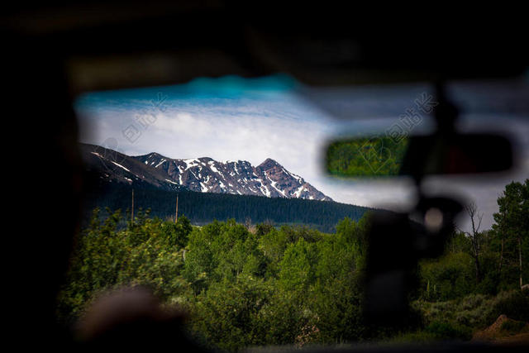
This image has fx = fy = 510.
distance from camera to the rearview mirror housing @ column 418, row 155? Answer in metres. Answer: 0.663 metres, roughly.
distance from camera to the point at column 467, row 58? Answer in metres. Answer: 0.626 metres, roughly.
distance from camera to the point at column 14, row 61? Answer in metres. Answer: 0.549 metres, roughly.
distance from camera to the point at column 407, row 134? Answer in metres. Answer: 0.685 metres, roughly.
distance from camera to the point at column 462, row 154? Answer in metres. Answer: 0.632 metres, roughly.
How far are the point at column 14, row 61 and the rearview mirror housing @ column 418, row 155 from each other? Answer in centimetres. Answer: Around 49.4 centimetres, point to point.
